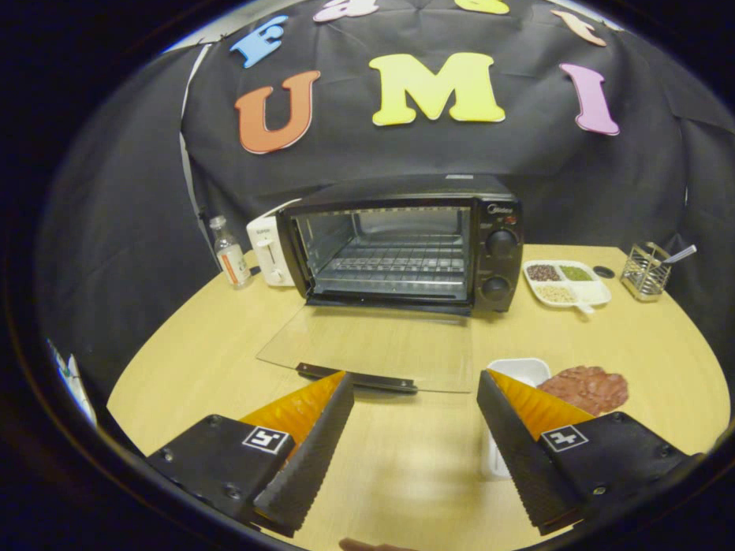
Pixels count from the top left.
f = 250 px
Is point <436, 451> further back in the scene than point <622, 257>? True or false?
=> False.
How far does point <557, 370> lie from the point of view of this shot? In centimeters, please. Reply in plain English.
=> 23.1 centimetres from the camera.
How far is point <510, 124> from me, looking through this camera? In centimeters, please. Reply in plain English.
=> 46.7 centimetres, roughly.
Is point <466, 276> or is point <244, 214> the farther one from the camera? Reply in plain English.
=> Looks like point <244, 214>.
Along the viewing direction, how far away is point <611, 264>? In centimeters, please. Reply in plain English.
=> The depth is 38.9 centimetres.
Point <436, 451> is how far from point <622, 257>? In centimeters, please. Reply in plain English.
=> ~68.2 centimetres
